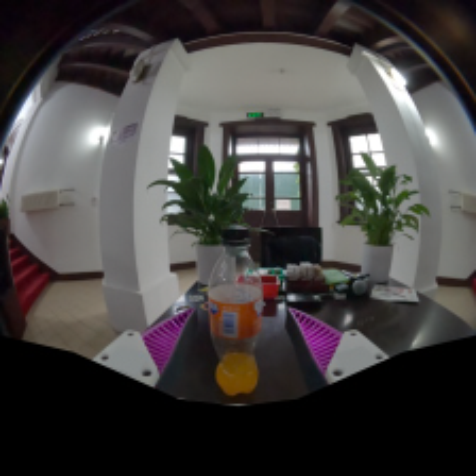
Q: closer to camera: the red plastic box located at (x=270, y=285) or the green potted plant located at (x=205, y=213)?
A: The red plastic box
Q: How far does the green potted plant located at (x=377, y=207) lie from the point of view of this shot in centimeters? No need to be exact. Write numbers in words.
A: Sixty-four centimetres
